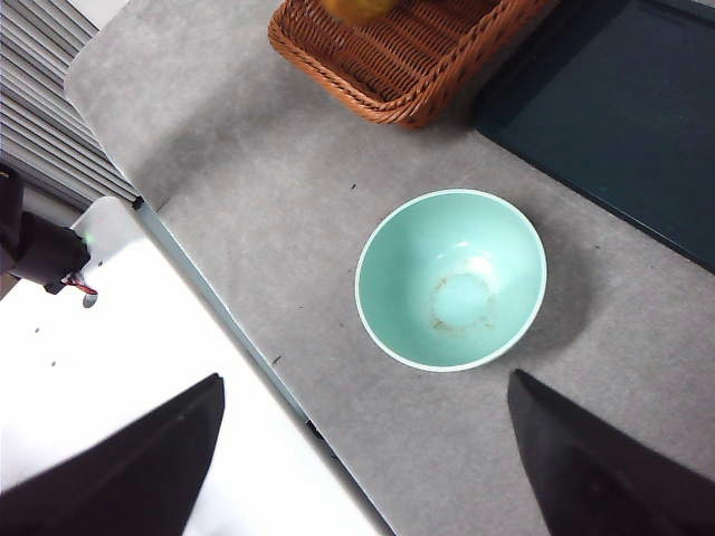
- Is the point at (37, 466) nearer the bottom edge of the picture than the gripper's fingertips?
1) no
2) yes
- 2
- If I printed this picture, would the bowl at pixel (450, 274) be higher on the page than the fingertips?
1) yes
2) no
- 1
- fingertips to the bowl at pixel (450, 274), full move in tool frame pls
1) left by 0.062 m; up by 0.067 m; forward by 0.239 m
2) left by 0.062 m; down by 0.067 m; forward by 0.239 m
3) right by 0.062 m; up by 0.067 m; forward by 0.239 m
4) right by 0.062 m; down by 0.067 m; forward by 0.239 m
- 4
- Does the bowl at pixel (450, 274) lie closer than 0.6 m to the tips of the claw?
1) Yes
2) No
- 1
